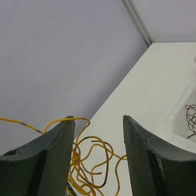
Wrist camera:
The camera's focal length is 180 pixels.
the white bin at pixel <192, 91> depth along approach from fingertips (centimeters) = 22.2
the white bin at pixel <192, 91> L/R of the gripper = right
